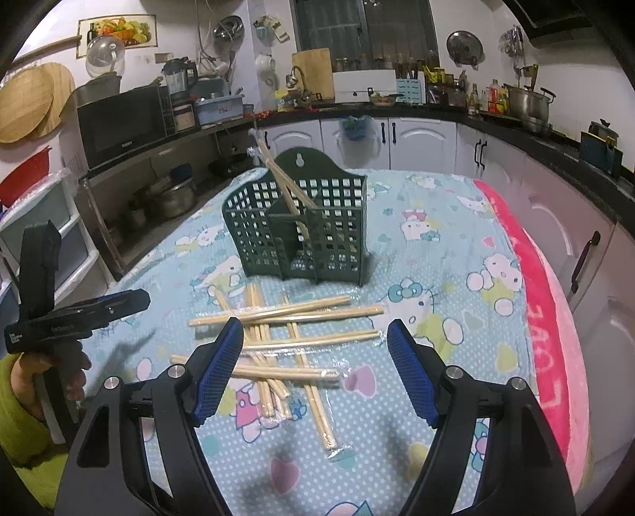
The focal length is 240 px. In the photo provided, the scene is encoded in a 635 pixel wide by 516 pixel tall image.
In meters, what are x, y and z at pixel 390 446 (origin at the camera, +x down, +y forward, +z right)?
(0.150, 0.147, 0.060)

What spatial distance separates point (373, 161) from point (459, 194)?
0.991 metres

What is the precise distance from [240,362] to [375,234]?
0.286 metres

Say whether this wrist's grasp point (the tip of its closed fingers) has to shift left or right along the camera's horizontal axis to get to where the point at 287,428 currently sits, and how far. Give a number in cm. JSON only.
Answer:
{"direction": "left", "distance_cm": 2.5}

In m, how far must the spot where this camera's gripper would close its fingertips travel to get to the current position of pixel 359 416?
0.113

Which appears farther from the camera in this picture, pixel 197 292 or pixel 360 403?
pixel 197 292

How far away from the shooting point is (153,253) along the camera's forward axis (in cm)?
46.3

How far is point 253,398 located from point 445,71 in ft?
6.931

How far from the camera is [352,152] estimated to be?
138.1 centimetres

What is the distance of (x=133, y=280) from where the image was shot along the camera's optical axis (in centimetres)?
38.4

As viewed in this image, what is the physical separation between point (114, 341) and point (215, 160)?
151.7 centimetres

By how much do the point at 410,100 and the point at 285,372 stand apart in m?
1.957

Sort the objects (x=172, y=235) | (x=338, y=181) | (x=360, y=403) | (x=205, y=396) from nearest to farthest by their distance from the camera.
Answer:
(x=205, y=396) < (x=360, y=403) < (x=338, y=181) < (x=172, y=235)

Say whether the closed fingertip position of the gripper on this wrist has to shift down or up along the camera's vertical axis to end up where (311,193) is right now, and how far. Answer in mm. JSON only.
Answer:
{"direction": "up", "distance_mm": 130}

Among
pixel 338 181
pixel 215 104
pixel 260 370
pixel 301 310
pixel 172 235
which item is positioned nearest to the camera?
pixel 260 370

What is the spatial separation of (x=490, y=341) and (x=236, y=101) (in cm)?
166.5

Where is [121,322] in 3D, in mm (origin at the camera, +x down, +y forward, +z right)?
(99, 292, -314)

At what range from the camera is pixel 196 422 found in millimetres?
60

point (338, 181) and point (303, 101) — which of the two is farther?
point (303, 101)

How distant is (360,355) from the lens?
0.744ft

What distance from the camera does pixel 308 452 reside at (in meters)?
0.153

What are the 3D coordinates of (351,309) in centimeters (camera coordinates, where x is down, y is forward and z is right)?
(5.5, 27.2, 4.0)

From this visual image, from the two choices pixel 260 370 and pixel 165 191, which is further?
pixel 165 191

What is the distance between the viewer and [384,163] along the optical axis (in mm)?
1362

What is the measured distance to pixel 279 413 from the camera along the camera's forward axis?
18.5 centimetres

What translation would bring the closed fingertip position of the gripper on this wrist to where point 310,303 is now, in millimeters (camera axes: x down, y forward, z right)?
(12, 148, -7)

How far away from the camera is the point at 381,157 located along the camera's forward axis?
1.348m
